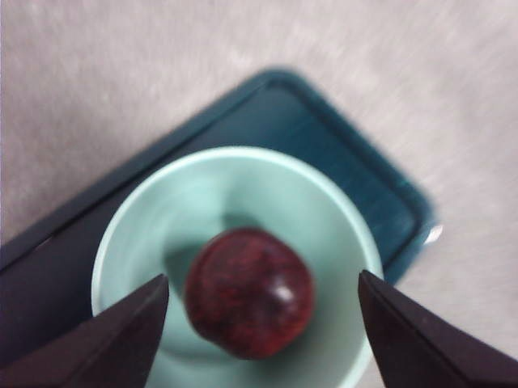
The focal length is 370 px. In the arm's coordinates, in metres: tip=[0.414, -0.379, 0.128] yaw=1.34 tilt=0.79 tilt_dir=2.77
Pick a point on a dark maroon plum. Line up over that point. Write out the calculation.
Dark maroon plum: at (249, 293)
Spot straight below the gripper: (256, 297)
Gap right in the picture ≈ -0.003 m
Gap up in the picture ≈ 0.001 m
Picture right, in the arm's axes = (cos(yaw), sin(yaw)) = (cos(1.34), sin(1.34)) = (0.229, 0.973)
Picture up, in the arm's axes = (-sin(yaw), cos(yaw)) = (-0.973, 0.229)
Move = gap right · picture right + gap up · picture up = -0.003 · (0.229, 0.973) + 0.001 · (-0.973, 0.229) = (-0.002, -0.003) m
New position = tip + move = (0.414, -0.379) + (-0.002, -0.003) = (0.412, -0.382) m
Length of the move = √((-0.002)² + (-0.003)²) = 0.004 m
Lined up already (within 0.02 m)? 0.004 < 0.02, so yes
